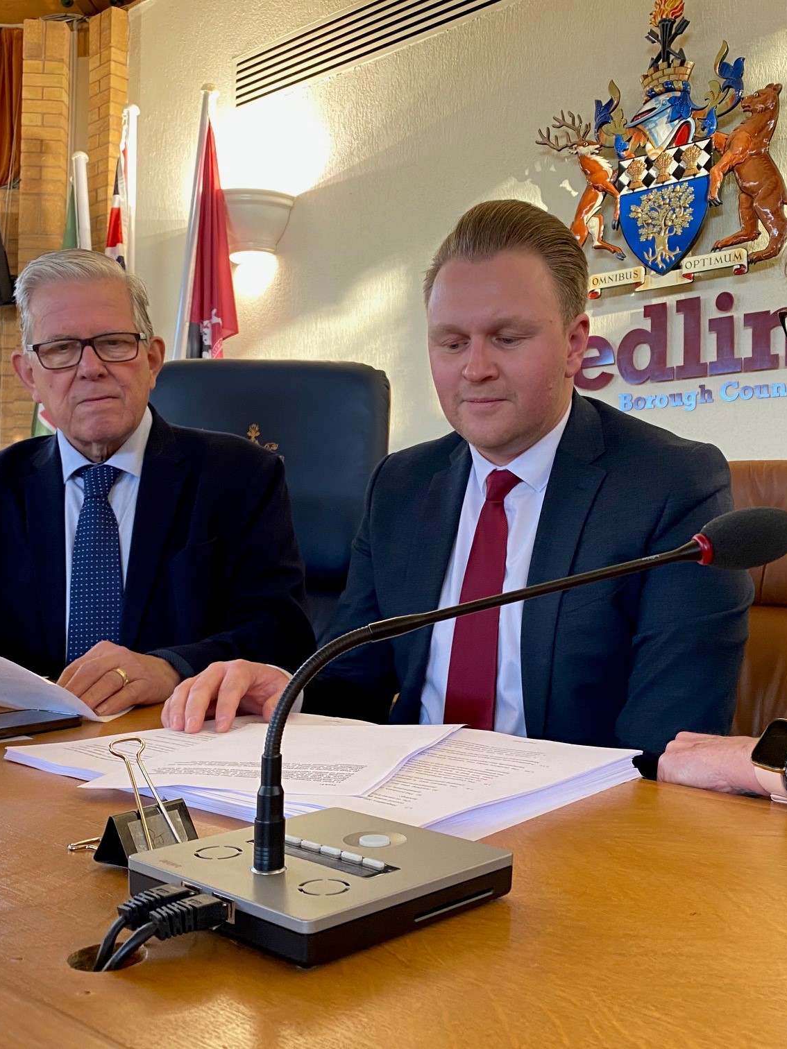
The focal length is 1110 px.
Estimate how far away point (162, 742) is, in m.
1.143
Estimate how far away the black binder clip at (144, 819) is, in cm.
75.7
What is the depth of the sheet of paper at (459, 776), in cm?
101.5
